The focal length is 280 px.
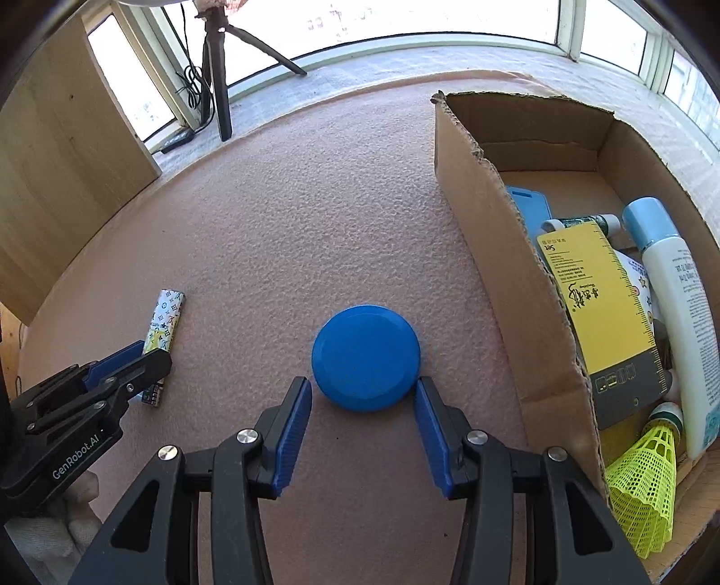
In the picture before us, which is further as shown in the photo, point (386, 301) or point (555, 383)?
point (386, 301)

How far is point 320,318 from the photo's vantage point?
14.7cm

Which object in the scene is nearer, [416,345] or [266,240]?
[416,345]

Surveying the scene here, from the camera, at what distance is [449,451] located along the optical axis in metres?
0.070

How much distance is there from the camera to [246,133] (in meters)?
0.246

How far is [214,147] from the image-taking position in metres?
0.259

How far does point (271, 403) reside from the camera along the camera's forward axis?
13.4 cm

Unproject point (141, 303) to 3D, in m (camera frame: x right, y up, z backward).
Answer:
(-0.186, 0.007, -0.181)

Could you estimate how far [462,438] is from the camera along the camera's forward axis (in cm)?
7.6

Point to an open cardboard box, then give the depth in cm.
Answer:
(486,216), 10.3 cm

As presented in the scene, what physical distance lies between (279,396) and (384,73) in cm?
40.4

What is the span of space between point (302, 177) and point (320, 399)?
16.3 cm

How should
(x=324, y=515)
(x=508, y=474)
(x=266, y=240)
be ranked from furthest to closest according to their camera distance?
(x=266, y=240) > (x=324, y=515) > (x=508, y=474)

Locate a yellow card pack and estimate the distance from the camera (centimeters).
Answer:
(599, 306), 8.9 centimeters

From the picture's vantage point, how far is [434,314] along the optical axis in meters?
0.138

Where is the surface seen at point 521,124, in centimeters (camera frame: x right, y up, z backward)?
(10.5, 12.2, -12.7)

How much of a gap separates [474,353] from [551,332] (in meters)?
0.058

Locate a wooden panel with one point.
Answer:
(58, 149)

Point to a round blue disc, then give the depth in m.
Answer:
(365, 358), 0.116 m

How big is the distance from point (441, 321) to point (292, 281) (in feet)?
0.286

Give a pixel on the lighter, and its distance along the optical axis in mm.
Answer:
[166, 320], 156 mm

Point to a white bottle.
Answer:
(680, 311)

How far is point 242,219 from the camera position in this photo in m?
0.190
